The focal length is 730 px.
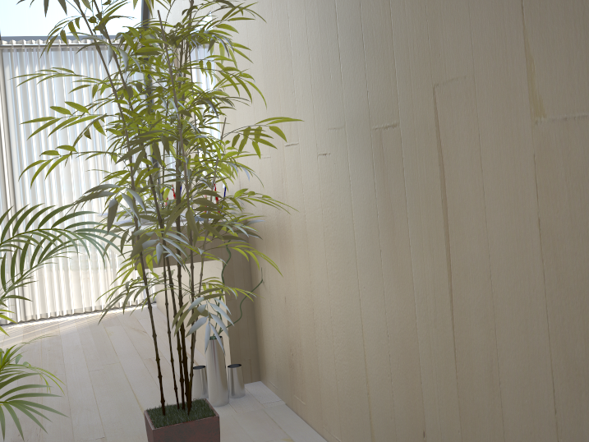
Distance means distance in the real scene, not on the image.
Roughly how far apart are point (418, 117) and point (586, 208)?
2.03 ft

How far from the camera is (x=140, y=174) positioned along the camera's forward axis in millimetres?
2194

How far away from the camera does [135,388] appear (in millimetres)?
3621

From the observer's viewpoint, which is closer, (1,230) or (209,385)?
(209,385)

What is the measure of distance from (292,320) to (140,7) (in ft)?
45.2

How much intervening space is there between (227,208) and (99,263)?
377 cm

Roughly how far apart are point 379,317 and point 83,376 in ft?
7.53

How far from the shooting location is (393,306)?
6.75 ft

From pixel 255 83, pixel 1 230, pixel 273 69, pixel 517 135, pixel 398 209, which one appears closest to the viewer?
pixel 517 135

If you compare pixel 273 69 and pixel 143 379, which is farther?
pixel 143 379

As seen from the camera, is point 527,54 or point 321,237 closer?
point 527,54

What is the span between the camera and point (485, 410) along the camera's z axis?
65.4 inches

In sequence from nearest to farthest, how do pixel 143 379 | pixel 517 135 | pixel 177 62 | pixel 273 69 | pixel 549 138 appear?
pixel 549 138 → pixel 517 135 → pixel 273 69 → pixel 143 379 → pixel 177 62

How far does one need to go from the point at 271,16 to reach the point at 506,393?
5.86 feet

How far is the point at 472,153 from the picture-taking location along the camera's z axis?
5.19 feet

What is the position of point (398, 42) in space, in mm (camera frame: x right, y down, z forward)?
(270, -462, 1846)

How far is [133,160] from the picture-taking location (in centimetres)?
575

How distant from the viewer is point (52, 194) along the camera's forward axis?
553cm

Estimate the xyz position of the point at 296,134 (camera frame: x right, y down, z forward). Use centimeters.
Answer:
(1, -32, 268)

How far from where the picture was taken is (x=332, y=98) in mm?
2311

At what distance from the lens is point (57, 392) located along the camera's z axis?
3686mm

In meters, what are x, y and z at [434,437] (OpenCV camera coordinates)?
(0.36, 0.56, 1.91)

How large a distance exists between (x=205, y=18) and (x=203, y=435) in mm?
2375
